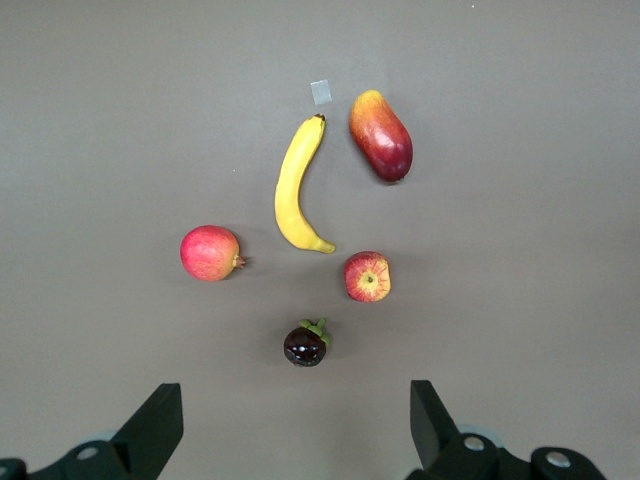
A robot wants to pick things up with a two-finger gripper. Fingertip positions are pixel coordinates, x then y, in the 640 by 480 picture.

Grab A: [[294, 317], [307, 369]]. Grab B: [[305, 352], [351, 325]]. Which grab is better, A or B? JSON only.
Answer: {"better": "A", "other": "finger_hits_object"}

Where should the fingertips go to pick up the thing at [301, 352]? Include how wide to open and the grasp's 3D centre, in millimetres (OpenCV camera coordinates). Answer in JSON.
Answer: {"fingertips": [[278, 338], [335, 345]], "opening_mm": 84, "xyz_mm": [-24, 144, 571]}

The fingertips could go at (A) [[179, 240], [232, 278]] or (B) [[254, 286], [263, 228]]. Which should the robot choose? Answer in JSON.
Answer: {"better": "A", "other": "misses"}

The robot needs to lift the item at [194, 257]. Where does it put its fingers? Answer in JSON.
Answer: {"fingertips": [[191, 225], [230, 278]]}

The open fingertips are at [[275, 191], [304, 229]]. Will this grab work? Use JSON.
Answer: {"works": false, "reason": "finger_hits_object"}

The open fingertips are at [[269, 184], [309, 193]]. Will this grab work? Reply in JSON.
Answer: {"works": true}

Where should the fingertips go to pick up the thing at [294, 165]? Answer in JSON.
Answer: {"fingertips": [[270, 191], [308, 188]]}

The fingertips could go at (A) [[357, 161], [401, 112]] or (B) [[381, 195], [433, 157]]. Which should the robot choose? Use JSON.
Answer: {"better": "A", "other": "slips"}

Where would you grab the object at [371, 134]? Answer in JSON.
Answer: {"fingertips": [[354, 156], [407, 119]]}

